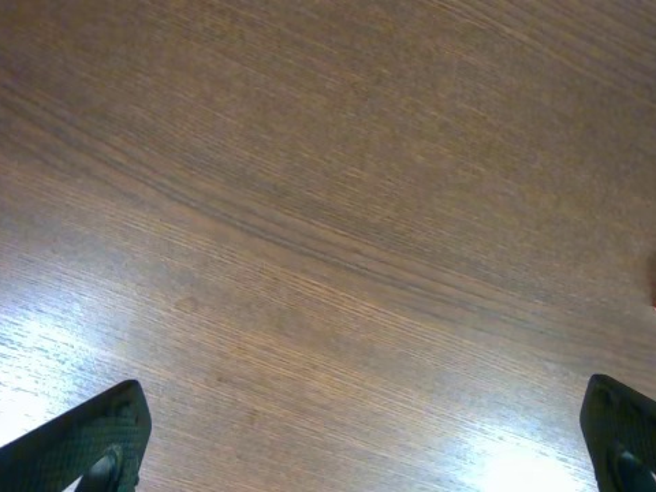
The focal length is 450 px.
Straight-line distance, the surface at [623, 69] to the surface at [453, 343]: 19.6 cm.
Along the camera's viewing axis, the surface at [81, 416] is 7.8 cm out.
The range from the camera to the surface at [596, 440] is 8.4 cm.
The depth of the surface at [331, 420] is 29.1 cm.
The z-distance from the camera to the surface at [453, 343] is 27.8 cm.
The camera sees the surface at [263, 231] at a depth of 27.5 cm.
From where the picture was taken, the surface at [623, 69] is about 24.7 cm away.
The distance from the surface at [81, 416] to the surface at [554, 391] is 28.5 cm.
